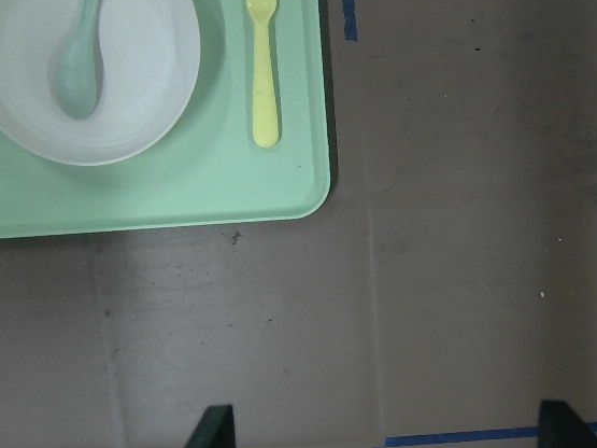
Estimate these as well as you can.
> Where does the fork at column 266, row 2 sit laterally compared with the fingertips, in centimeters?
left 8.2 centimeters
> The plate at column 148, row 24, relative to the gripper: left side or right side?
left
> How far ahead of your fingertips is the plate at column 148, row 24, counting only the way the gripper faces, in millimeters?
approximately 278 millimeters
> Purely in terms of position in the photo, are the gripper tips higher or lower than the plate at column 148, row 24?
lower
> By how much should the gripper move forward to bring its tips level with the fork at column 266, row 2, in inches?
approximately 11.0 inches
